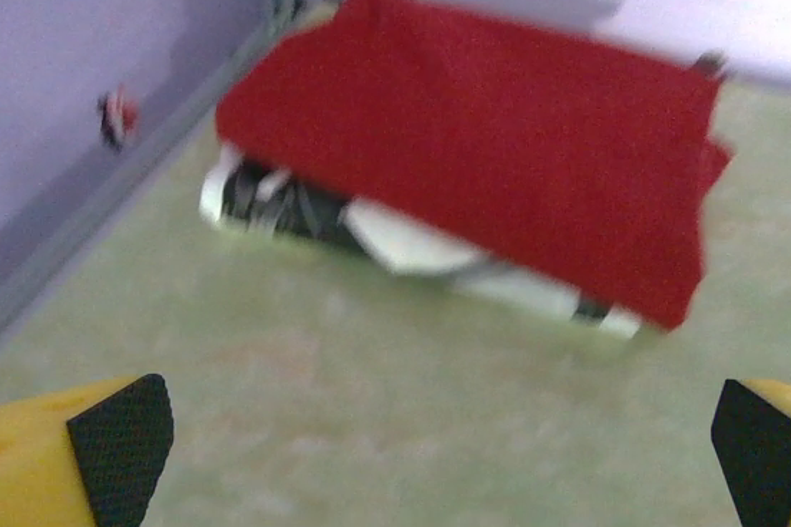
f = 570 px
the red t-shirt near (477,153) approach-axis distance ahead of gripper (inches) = 7.9
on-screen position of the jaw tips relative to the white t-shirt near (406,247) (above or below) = below
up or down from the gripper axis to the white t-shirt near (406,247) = down
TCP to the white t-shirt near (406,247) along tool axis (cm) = 16.0
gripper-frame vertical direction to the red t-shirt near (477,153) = down
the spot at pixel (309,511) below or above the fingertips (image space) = below
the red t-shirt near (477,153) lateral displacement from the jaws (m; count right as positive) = 0.018
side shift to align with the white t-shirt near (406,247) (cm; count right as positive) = -1.8
